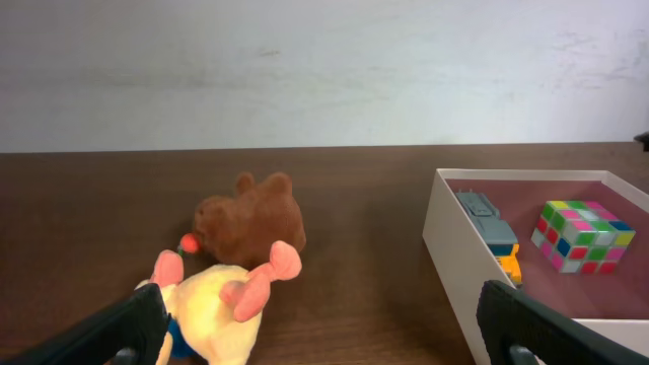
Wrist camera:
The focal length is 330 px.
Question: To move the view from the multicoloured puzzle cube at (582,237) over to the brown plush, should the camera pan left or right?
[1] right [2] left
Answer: [2]

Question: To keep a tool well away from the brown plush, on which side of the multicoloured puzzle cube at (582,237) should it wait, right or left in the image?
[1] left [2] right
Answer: [2]

